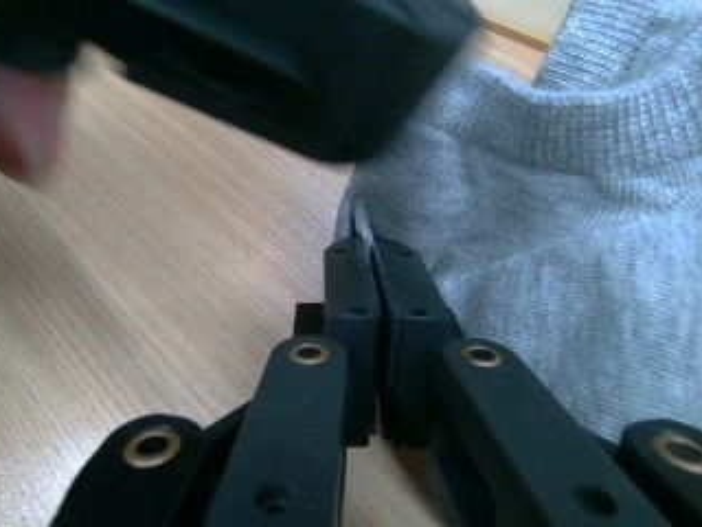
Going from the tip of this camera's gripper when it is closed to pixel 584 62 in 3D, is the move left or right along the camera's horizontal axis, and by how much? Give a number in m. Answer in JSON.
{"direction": "right", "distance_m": 0.039}

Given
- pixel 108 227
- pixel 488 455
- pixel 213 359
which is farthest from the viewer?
pixel 108 227

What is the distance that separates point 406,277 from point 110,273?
8.8cm

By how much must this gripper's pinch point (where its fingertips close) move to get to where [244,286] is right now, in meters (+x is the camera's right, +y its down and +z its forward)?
(-0.031, 0.000, 0.011)

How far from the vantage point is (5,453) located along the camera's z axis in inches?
4.04

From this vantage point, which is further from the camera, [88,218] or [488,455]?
[88,218]

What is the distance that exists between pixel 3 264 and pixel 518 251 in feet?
0.442

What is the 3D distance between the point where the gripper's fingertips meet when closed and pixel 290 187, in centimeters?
4.5

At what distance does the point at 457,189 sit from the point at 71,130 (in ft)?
0.443

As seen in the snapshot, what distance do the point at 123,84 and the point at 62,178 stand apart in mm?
45

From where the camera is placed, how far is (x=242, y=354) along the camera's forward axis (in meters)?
0.114

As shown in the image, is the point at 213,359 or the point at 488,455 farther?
the point at 213,359

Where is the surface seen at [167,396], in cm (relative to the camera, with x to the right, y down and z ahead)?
(-4.3, 3.1, 10.9)

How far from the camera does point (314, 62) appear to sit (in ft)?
0.189

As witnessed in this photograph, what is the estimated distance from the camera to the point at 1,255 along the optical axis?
13.0 cm

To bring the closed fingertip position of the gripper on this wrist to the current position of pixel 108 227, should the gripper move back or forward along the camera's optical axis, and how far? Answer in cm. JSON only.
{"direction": "forward", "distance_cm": 2.2}

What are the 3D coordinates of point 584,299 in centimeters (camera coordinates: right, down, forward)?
(4.0, 0.6, 8.4)

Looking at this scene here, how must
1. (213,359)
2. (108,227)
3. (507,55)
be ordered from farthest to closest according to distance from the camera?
(507,55) → (108,227) → (213,359)

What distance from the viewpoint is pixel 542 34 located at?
16.1 cm

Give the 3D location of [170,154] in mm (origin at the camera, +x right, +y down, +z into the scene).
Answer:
(-58, -34, 149)

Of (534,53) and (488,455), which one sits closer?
(488,455)

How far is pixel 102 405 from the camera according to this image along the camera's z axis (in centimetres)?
10.8

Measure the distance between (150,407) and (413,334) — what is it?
0.071 m

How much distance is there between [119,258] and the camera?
129mm

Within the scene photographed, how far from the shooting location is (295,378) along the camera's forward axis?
6.2 cm

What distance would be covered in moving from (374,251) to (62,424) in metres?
0.082

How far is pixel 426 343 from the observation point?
2.77 inches
